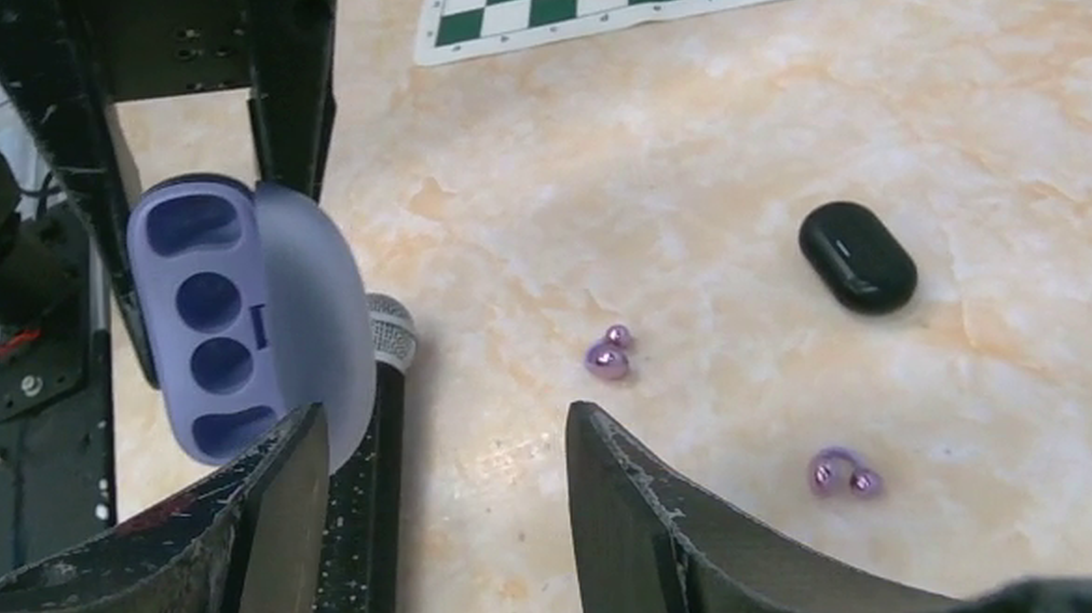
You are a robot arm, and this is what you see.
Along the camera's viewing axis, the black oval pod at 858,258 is 38.8 cm out.
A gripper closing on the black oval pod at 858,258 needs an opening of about 3.9 cm.
